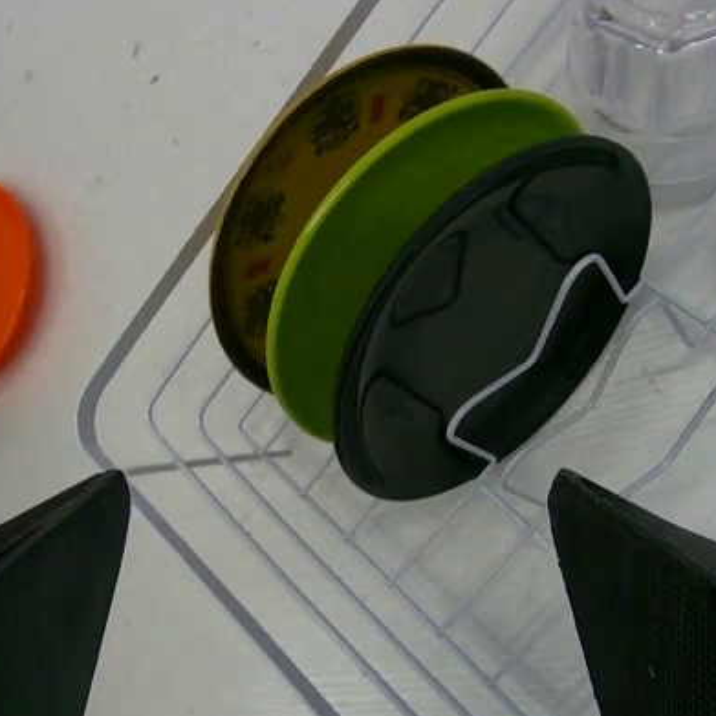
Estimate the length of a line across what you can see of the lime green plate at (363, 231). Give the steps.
True span ~ 12.4 cm
Edge pixels: (271, 389), (512, 89)
Span in the image = sqrt((512 - 271)**2 + (389 - 89)**2) = 385 px
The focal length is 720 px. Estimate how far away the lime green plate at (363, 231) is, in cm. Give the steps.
Depth = focal length * true span / span in the image = 720 * 12.4 / 385 = 23.2 cm
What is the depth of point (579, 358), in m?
0.29
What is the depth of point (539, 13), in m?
0.34
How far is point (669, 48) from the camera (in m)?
0.22
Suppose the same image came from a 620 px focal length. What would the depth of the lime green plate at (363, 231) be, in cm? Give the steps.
Depth = focal length * true span / span in the image = 620 * 12.4 / 385 = 20.0 cm
